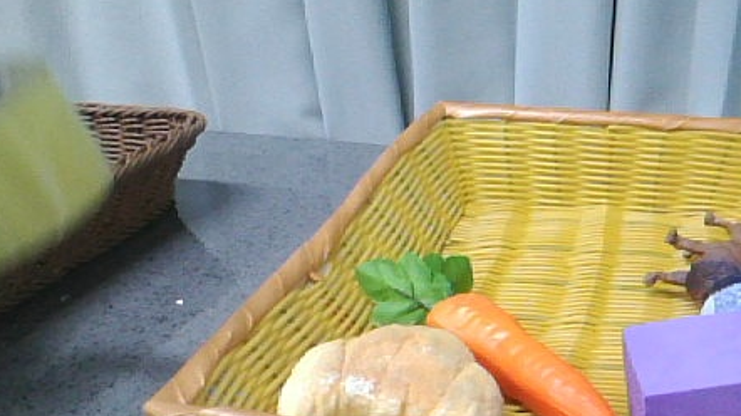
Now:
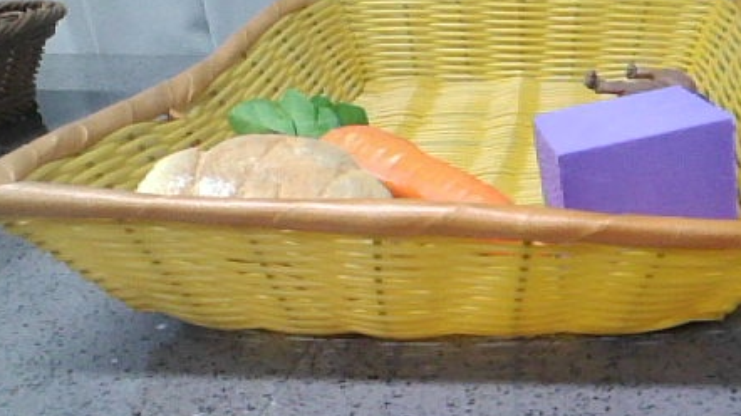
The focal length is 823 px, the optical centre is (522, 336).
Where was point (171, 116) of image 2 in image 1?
[312, 279]
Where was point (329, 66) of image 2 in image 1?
[437, 196]
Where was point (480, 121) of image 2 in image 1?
[567, 257]
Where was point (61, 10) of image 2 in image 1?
[202, 124]
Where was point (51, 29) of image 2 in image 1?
[193, 141]
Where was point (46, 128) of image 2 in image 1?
[184, 230]
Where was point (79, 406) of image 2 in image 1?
out of view
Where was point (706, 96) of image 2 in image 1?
out of view
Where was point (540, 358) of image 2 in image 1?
out of view
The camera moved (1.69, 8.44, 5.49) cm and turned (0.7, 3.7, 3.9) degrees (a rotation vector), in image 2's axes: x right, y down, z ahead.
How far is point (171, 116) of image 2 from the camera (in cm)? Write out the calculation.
In image 1: (312, 279)
Lens distortion: small
Without the rotation = (312, 279) rotated by (-0.7, -3.7, -3.9) degrees = (251, 305)
Shift in y = 305 − 116 = 189 px
Pixels from centre = 305 − 336 = -31 px
Depth = (focal length × move down − pixels from centre × move ahead) ÷ shift = (823 × 8.44 − (-31) × 5.49) ÷ 189 = (6946.12 − (-170.19)) ÷ 189 = 7116.31 ÷ 189 = 37.7 cm
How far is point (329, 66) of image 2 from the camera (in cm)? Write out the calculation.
In image 1: (437, 196)
Lens distortion: small
Without the rotation = (437, 196) rotated by (-0.7, -3.7, -3.9) degrees = (374, 213)
Shift in y = 213 − 66 = 147 px
Pixels from centre = 213 − 336 = -123 px
Depth = (focal length × move down − pixels from centre × move ahead) ÷ shift = (823 × 8.44 − (-123) × 5.49) ÷ 147 = (6946.12 − (-675.27)) ÷ 147 = 7621.39 ÷ 147 = 51.8 cm
